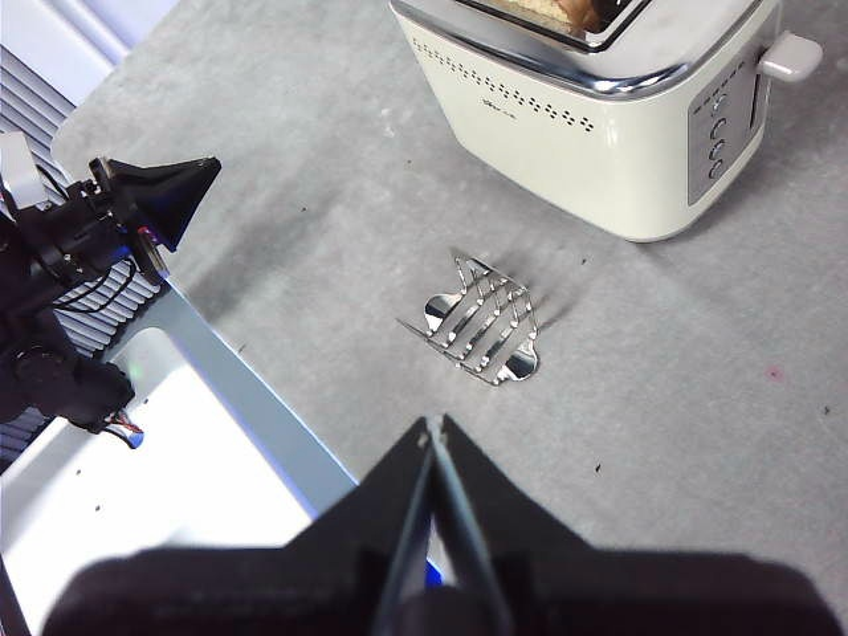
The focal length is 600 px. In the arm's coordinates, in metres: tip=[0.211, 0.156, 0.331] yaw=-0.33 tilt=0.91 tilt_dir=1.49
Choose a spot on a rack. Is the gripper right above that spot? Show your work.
Rack: pixel (484, 325)
Going straight down, the gripper lands at: (577, 587)
Gap right in the picture ≈ -0.053 m
Gap up in the picture ≈ 0.195 m
Picture right, in the arm's axes = (cos(yaw), sin(yaw)) = (cos(-0.33), sin(-0.33)) = (0.946, -0.324)
Picture up, in the arm's axes = (-sin(yaw), cos(yaw)) = (0.324, 0.946)
Move = gap right · picture right + gap up · picture up = -0.053 · (0.946, -0.324) + 0.195 · (0.324, 0.946) = (0.013, 0.202) m
Target = tip + move = (0.211, 0.156) + (0.013, 0.202) = (0.224, 0.358) m
Length of the move = √(0.013² + 0.202²) = 0.202 m
Lined up (within 0.02 m)? 0.202 ≥ 0.02, so no
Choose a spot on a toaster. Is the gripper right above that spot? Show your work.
Toaster: pixel (596, 119)
Going straight down, the gripper lands at: (577, 587)
Gap right in the picture ≈ 0.051 m
Gap up in the picture ≈ 0.232 m
Picture right, in the arm's axes = (cos(yaw), sin(yaw)) = (cos(-0.33), sin(-0.33)) = (0.946, -0.324)
Picture up, in the arm's axes = (-sin(yaw), cos(yaw)) = (0.324, 0.946)
Move = gap right · picture right + gap up · picture up = 0.051 · (0.946, -0.324) + 0.232 · (0.324, 0.946) = (0.123, 0.203) m
Target = tip + move = (0.211, 0.156) + (0.123, 0.203) = (0.334, 0.359) m
Length of the move = √(0.123² + 0.203²) = 0.237 m
Lined up (within 0.02 m)? 0.237 ≥ 0.02, so no
